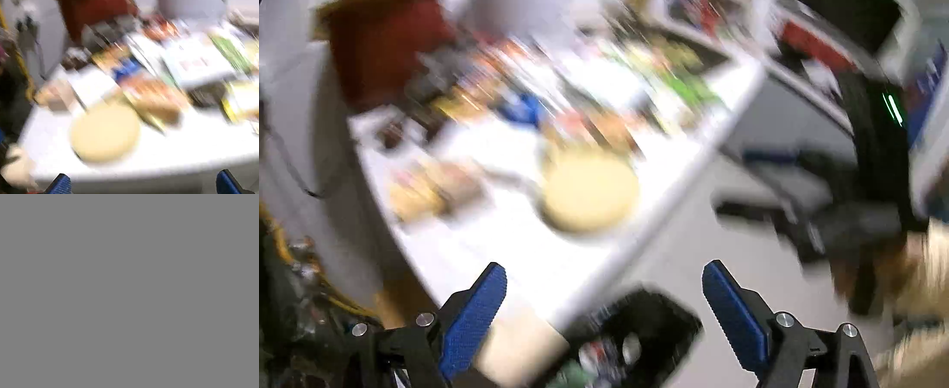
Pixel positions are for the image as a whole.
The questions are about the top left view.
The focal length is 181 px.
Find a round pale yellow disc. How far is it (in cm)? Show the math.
Location: (105, 136)
Endpoints: (75, 153), (135, 113)
Size in pixels = √((135 - 75)² + (153 - 113)²) = 72 px
Real size ≈ 8.7 cm
Depth = focal length × real size / size in pixels = 181 × 8.7 / 72 = 21.9 cm
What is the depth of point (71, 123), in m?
0.254
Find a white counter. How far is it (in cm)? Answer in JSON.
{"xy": [200, 143], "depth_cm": 20.0}
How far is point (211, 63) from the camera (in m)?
0.227
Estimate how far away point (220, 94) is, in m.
0.212
